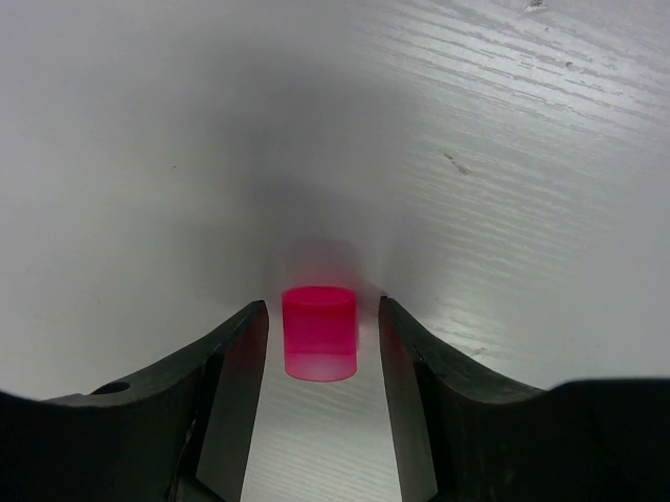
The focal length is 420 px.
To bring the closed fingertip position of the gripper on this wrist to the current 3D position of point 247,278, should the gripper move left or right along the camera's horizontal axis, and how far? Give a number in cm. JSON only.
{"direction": "left", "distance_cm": 2.7}

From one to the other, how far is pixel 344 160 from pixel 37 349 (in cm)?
15.1

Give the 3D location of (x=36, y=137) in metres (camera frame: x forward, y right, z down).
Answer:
(0.138, -0.102, -0.039)

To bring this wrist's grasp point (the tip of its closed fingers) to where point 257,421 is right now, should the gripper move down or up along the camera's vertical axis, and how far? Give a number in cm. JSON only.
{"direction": "down", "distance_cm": 5.1}

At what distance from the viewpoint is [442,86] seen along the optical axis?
120 mm

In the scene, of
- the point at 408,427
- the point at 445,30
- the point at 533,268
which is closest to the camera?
the point at 408,427

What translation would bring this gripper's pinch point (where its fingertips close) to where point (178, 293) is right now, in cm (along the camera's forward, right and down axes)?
(0.5, -5.4, -0.5)

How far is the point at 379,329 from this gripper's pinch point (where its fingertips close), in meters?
0.02

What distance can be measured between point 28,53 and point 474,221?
0.15 metres

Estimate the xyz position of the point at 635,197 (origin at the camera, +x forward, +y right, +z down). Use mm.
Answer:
(126, 92, -18)

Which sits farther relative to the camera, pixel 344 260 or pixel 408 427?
pixel 344 260

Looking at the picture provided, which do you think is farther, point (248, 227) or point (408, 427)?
point (248, 227)

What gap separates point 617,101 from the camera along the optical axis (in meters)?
0.12

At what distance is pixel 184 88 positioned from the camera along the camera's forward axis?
0.13 metres

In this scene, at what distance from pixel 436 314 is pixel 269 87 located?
94 millimetres

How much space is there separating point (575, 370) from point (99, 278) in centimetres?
18.0

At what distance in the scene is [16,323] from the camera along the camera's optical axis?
16.7 cm

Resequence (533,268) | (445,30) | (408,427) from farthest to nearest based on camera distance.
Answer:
1. (533,268)
2. (445,30)
3. (408,427)

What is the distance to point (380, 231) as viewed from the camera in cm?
13.8

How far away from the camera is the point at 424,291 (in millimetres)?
144

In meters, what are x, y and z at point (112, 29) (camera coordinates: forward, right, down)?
(0.124, -0.068, -0.068)

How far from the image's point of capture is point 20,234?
0.15m

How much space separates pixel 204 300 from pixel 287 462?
0.08 meters

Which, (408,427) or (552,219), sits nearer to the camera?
(408,427)

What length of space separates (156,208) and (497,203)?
114mm

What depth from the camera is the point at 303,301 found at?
0.14 metres

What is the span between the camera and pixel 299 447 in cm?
17.6
